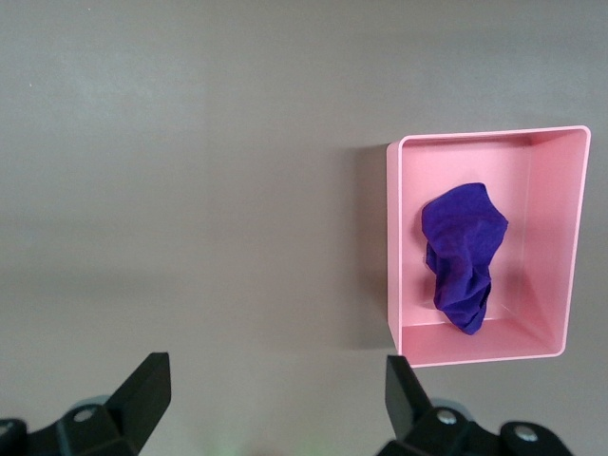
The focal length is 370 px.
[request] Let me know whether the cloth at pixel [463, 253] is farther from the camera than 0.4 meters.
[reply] Yes
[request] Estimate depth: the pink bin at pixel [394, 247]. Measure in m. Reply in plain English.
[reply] The range from the camera to the pink bin at pixel [394, 247] is 0.523 meters.
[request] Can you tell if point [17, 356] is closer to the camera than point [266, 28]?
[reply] No
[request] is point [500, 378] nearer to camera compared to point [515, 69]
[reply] No
